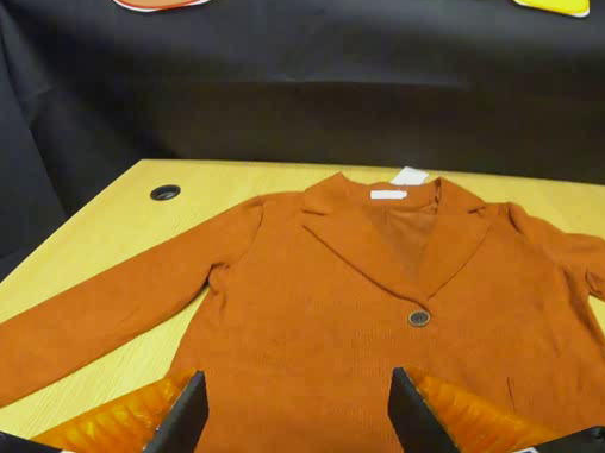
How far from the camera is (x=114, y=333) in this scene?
13.54 inches

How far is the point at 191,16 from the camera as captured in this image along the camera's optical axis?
494mm

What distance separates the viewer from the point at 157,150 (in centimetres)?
70.5

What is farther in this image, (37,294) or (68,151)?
(68,151)

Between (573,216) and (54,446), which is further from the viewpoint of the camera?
(573,216)

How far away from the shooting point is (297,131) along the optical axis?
61.9 centimetres

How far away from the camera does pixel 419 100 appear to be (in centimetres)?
53.1

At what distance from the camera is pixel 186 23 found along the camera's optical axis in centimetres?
50.2

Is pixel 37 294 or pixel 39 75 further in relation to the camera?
pixel 39 75

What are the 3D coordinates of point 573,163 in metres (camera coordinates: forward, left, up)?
(0.541, -0.478, 0.125)

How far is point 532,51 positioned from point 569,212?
0.951 feet

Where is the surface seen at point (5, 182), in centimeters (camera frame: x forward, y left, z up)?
(61.7, 62.4, 10.4)

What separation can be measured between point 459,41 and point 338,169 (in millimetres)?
314

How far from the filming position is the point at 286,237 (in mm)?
480

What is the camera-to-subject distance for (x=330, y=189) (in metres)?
0.558

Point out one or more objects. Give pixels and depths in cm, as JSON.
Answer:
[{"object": "garment", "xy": [305, 346], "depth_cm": 32.9}]

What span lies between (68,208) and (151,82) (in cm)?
39.1

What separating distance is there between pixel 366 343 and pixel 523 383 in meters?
0.152
